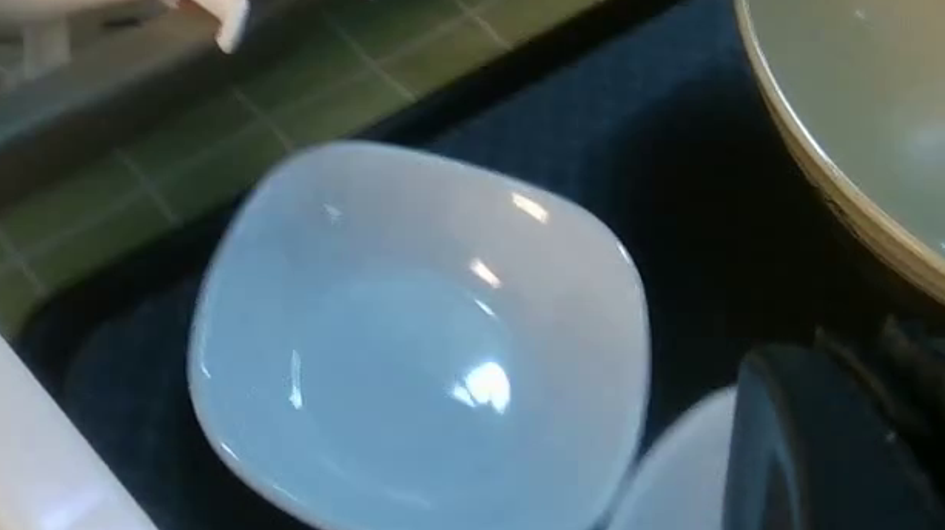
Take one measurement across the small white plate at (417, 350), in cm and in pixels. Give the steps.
Real size ≈ 12.8 cm
Edge pixels: (200, 294), (641, 422)
Apparent size = √((641 − 200)² + (422 − 294)²) = 459 px
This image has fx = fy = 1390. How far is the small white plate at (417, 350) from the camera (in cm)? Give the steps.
Depth = focal length × real size / apparent size = 1390 × 12.8 / 459 = 38.8 cm
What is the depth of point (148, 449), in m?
0.397
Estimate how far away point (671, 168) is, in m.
0.481
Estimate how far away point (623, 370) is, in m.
0.396
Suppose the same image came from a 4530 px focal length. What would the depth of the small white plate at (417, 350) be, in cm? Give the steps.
Depth = focal length × real size / apparent size = 4530 × 12.8 / 459 = 126.3 cm
